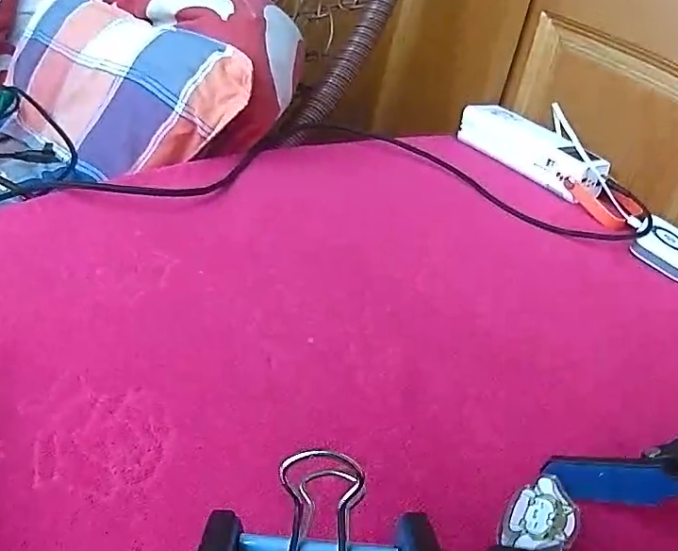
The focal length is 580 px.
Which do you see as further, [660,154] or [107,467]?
[660,154]

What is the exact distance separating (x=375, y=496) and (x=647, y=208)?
46.8 cm

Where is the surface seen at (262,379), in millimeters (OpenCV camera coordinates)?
(-32, 44, 241)

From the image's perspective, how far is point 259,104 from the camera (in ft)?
1.36

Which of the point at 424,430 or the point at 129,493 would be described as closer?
the point at 129,493

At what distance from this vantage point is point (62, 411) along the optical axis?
203 millimetres

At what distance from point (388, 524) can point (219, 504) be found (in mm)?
61

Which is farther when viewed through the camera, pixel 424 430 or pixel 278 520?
pixel 424 430

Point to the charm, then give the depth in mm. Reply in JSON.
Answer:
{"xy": [540, 516], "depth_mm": 189}

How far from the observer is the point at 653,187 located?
1.706 ft

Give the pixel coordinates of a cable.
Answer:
(449, 168)

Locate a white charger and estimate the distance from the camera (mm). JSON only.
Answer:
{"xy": [536, 158], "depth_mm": 531}

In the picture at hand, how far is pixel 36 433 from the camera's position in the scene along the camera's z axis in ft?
0.63

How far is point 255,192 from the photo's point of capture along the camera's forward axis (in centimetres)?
38.8

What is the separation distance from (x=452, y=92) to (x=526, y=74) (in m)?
0.09

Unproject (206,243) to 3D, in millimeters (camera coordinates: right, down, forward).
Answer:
(-75, -19, 324)

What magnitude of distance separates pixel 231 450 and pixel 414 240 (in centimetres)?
21.2

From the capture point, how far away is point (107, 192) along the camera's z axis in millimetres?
337

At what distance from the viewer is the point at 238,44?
1.324ft

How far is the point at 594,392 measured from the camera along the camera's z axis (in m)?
0.28
